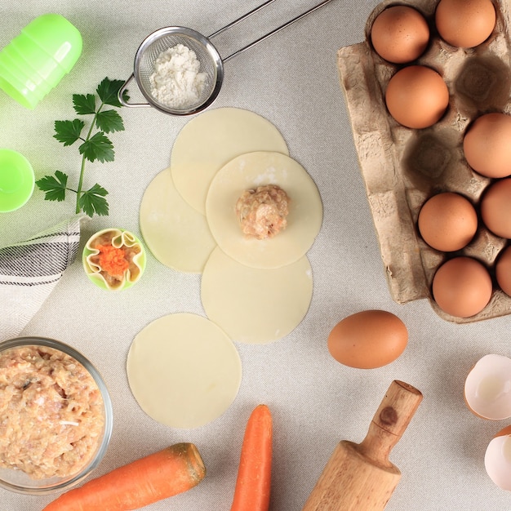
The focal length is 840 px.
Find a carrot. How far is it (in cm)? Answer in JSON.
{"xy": [137, 482], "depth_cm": 61.6}
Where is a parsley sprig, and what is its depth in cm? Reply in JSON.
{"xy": [88, 146], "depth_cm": 61.1}
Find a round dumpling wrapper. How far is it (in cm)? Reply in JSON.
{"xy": [217, 148], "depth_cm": 62.6}
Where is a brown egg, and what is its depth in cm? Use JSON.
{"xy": [368, 339], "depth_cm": 58.4}
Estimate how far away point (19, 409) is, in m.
0.578
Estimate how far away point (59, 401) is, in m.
0.584
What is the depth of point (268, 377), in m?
0.633
